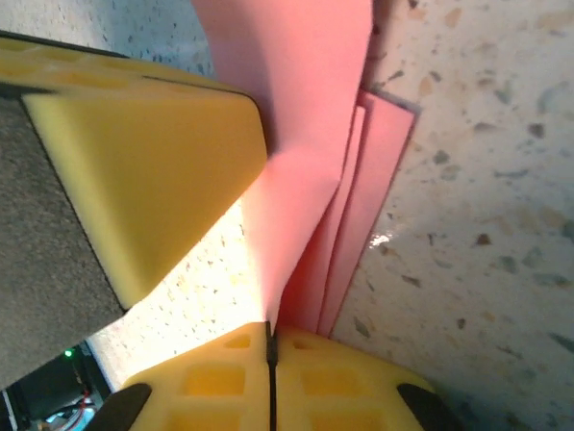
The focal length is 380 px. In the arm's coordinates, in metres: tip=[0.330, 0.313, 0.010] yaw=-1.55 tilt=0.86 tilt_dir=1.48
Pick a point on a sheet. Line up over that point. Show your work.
Sheet: at (295, 114)
Where the gripper would land: (284, 336)
Gap right in the image ≈ 0.007 m
Gap up in the image ≈ 0.056 m
Image right, in the arm's axes = (cos(yaw), sin(yaw)) = (cos(-1.55), sin(-1.55)) = (0.021, -1.000)
Image up, in the arm's axes = (-sin(yaw), cos(yaw)) = (1.000, 0.021)
Move = gap right × image right + gap up × image up = 0.007 × (0.021, -1.000) + 0.056 × (1.000, 0.021) = (0.056, -0.006) m
Goal = tip + move = (0.330, 0.313) + (0.056, -0.006) = (0.386, 0.307) m
Length of the move = √(0.056² + (-0.006)²) = 0.056 m
Lined up before the move (within 0.02 m)? 0.056 ≥ 0.02, so no
